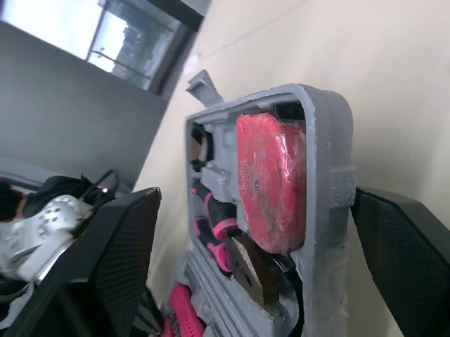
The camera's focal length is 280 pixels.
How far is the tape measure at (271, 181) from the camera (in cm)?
10.3
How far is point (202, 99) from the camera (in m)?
0.178
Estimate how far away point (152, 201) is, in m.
0.093
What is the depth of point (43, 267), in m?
0.249
